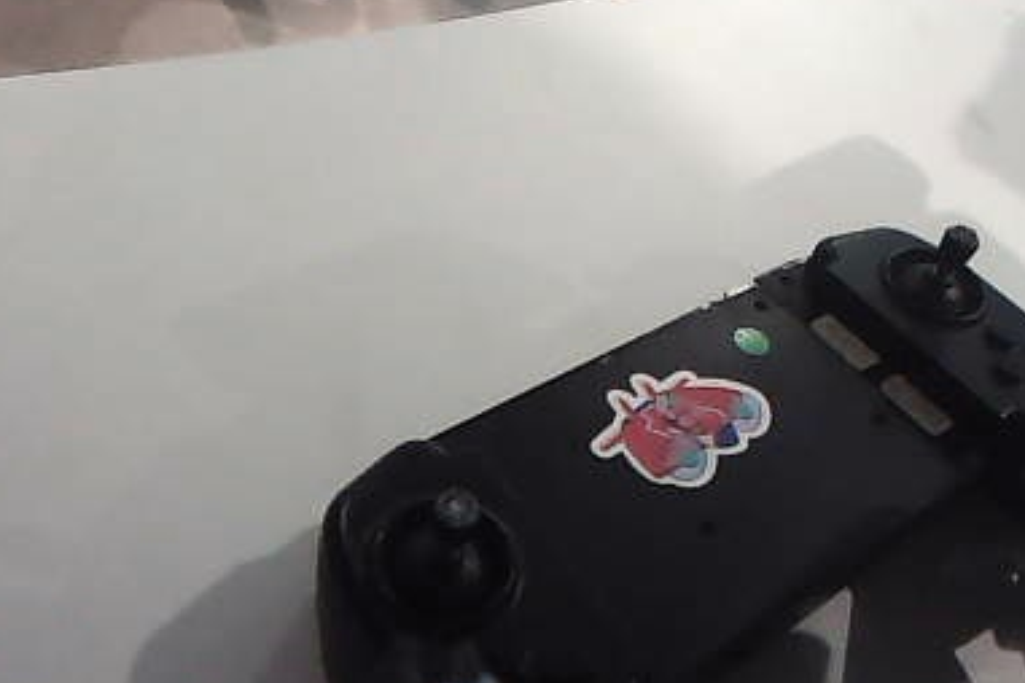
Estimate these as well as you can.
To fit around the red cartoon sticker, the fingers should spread 3.7 centimetres.
